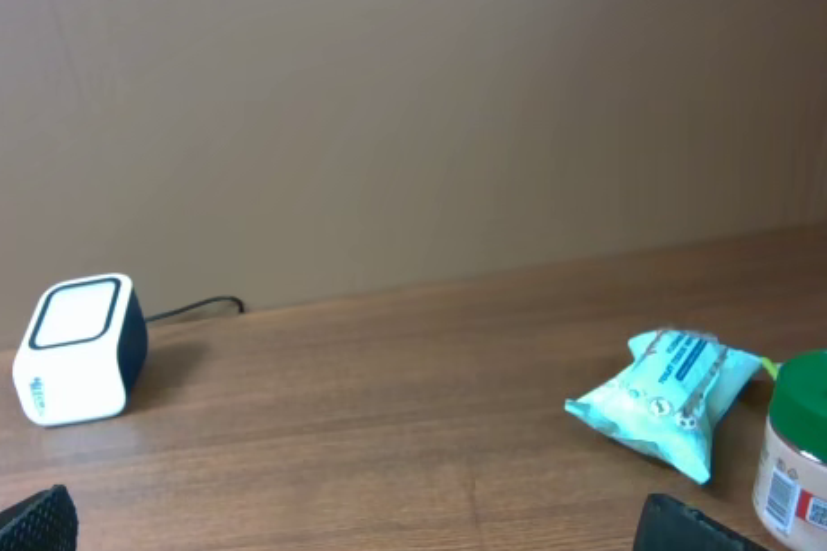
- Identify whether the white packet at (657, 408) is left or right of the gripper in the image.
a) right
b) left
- a
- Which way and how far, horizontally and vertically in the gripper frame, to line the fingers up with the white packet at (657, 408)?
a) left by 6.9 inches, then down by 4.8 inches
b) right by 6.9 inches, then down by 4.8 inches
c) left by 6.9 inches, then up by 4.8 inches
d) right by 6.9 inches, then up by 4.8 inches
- b
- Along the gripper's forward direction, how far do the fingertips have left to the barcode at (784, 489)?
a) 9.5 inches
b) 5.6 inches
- b
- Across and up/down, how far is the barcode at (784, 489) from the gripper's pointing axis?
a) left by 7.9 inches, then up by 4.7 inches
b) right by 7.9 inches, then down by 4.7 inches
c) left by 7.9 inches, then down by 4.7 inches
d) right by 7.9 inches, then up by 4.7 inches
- b
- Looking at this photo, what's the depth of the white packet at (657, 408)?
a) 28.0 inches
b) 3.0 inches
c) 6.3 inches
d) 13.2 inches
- d
